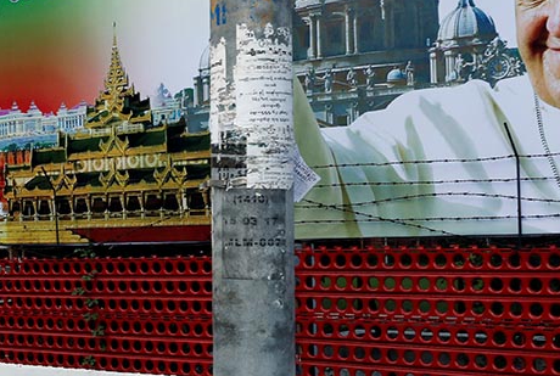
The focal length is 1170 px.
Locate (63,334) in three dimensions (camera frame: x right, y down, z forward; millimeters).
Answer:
(-1510, 1021, 8126)

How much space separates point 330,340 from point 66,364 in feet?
7.44

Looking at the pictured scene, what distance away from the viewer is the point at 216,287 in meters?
4.15

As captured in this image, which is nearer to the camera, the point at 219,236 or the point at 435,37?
the point at 219,236

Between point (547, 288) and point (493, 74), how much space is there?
1.24 metres

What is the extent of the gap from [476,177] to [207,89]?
2.37 m

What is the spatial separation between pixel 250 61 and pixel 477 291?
250 centimetres

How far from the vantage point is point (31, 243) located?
9.34m

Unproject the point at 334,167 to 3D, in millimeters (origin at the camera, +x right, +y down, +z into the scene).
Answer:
(326, -125, 7059)

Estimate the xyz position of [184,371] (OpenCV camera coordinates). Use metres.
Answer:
(-0.61, 1.16, 7.40)

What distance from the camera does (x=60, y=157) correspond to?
9040mm

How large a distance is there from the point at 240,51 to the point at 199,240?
13.7ft

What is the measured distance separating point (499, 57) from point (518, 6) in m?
0.29

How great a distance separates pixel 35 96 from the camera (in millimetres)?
9198

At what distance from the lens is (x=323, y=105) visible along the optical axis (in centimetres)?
713

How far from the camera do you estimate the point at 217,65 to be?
418 cm

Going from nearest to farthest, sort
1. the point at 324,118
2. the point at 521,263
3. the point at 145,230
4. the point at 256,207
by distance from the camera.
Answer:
1. the point at 256,207
2. the point at 521,263
3. the point at 324,118
4. the point at 145,230

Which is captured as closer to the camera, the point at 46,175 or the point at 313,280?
the point at 313,280

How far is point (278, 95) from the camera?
4145mm

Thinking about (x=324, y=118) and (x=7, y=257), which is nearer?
(x=324, y=118)

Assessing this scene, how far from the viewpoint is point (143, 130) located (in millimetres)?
8410

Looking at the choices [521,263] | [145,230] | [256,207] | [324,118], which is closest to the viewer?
[256,207]

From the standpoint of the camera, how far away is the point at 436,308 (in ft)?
20.7
